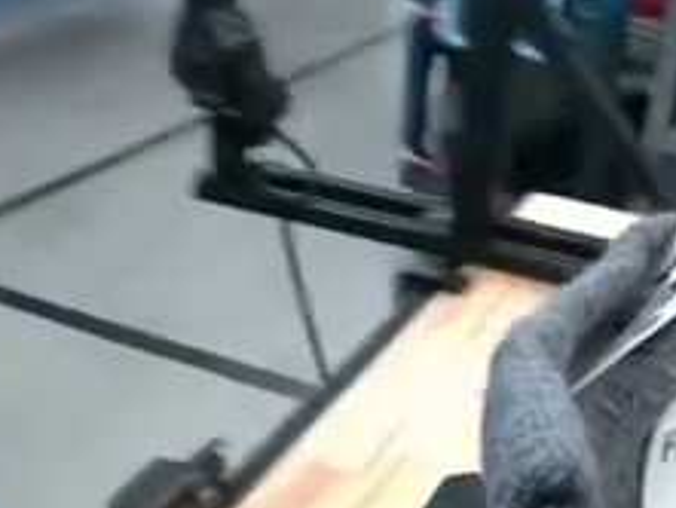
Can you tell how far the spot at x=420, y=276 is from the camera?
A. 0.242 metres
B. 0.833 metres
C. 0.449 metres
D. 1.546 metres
B
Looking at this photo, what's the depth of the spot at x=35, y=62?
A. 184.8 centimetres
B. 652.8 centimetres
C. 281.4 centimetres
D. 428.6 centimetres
D
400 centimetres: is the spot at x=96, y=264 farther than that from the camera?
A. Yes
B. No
B
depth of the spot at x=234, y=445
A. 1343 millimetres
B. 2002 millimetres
B
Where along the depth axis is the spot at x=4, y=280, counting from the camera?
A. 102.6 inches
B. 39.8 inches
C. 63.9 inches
A
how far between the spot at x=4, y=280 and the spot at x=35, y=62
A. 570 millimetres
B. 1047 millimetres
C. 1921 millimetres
C
